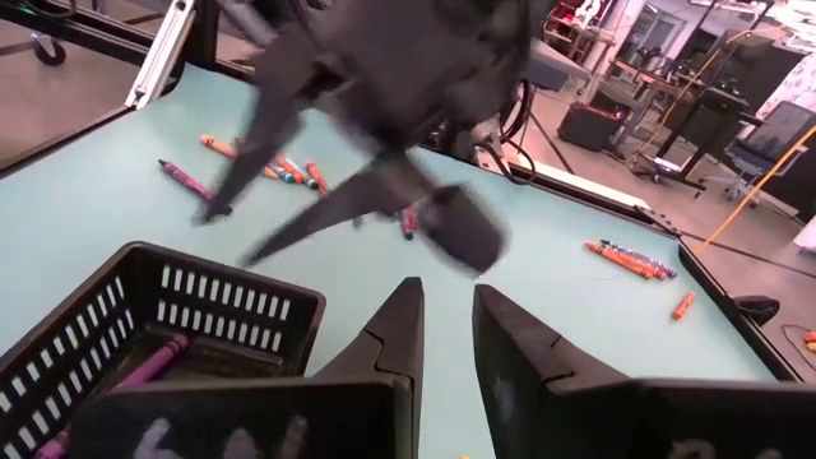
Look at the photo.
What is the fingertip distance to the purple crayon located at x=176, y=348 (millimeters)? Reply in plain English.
That's about 203 millimetres.

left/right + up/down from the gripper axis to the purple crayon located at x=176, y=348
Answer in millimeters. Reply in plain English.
You'd move 149 millimetres to the left and 92 millimetres down.

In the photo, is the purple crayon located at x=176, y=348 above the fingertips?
No.

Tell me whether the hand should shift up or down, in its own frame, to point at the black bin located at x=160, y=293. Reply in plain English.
For pointing at the black bin located at x=160, y=293, the required vertical shift in the gripper's frame is down.

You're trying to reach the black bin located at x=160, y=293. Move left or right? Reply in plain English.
I'm going with left.

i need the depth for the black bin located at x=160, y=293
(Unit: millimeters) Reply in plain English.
About 236 millimetres from the camera.

